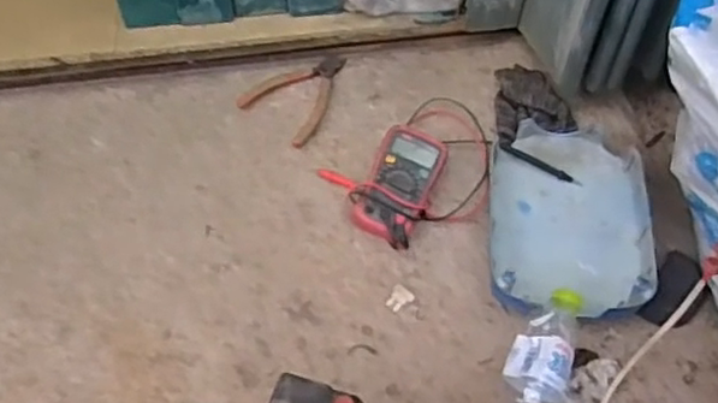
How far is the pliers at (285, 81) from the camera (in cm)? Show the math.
Edges: (344, 64), (293, 137)
Physical span across the view ~ 11.6 cm
Span in pixels = sqrt((344 - 293)**2 + (137 - 64)**2) = 89 px
Focal length ~ 790 px
Depth = focal length * physical span / span in pixels = 790 * 11.6 / 89 = 103.0 cm
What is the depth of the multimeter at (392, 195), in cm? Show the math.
Edges: (421, 132), (370, 234)
Physical span across the view ~ 13.5 cm
Span in pixels = sqrt((421 - 370)**2 + (234 - 132)**2) = 114 px
Depth = focal length * physical span / span in pixels = 790 * 13.5 / 114 = 93.6 cm
